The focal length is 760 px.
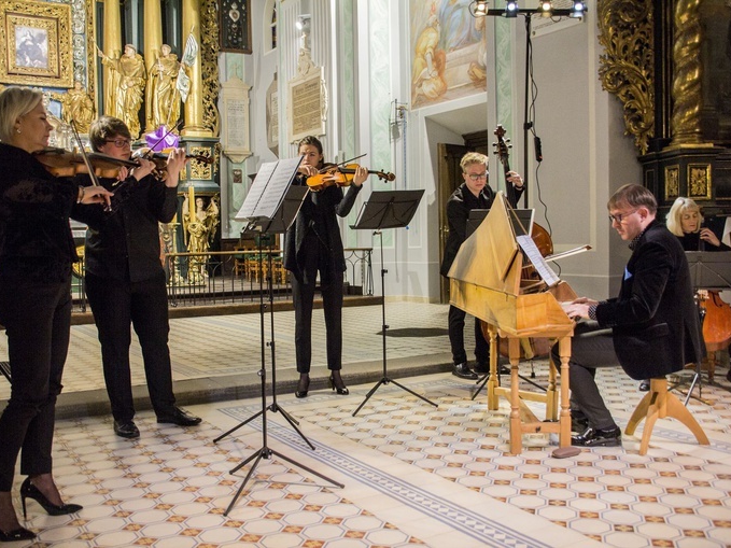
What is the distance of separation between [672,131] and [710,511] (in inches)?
210

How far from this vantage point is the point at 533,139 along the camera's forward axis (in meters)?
8.76

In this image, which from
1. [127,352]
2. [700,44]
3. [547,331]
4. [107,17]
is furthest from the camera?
[107,17]

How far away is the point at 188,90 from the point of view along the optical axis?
609 inches

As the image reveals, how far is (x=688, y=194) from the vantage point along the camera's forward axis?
290 inches

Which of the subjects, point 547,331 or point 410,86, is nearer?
point 547,331

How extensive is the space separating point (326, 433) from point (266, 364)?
1814 mm

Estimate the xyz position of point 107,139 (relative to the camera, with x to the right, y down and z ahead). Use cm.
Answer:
(-143, -74, 416)

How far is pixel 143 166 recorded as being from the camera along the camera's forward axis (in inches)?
145

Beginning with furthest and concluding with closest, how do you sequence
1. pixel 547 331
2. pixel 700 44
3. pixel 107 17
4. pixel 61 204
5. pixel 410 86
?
pixel 107 17, pixel 410 86, pixel 700 44, pixel 547 331, pixel 61 204

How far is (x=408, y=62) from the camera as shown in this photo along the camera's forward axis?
1258 cm

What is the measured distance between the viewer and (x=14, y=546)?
2.89 m

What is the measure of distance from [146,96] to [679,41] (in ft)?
36.8

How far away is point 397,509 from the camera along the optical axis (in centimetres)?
322

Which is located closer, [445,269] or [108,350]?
[108,350]

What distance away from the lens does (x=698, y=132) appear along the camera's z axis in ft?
24.1

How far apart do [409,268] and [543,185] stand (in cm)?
436

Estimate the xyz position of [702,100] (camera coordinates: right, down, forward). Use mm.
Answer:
(3304, -1700, 7472)

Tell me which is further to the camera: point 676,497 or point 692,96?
point 692,96

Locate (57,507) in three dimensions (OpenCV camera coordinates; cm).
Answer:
(-131, 100, 320)

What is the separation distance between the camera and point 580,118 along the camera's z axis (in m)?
8.01

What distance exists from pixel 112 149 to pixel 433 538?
2.69 m

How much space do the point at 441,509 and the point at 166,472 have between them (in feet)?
4.77
